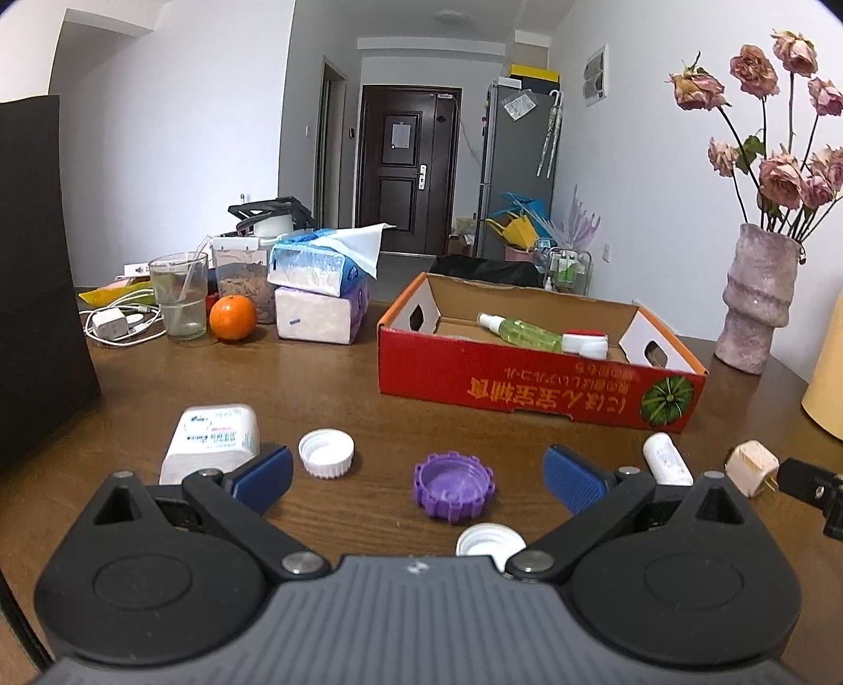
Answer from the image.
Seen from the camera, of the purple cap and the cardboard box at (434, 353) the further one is the cardboard box.
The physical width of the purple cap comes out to 2 in.
